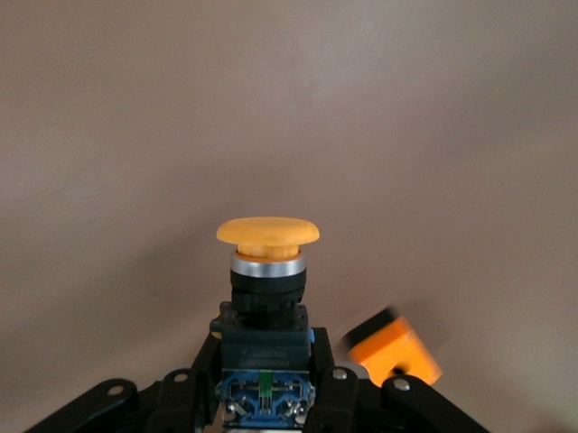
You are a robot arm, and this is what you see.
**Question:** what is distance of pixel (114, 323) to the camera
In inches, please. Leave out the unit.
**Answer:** 17.1

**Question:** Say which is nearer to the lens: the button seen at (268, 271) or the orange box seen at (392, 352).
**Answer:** button

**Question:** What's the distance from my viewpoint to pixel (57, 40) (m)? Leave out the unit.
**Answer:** 0.347

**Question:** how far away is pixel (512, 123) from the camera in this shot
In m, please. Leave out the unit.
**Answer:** 0.402

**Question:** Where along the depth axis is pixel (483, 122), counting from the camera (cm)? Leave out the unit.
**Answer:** 39.9

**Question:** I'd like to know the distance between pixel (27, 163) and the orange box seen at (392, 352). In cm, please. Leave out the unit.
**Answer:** 45.8

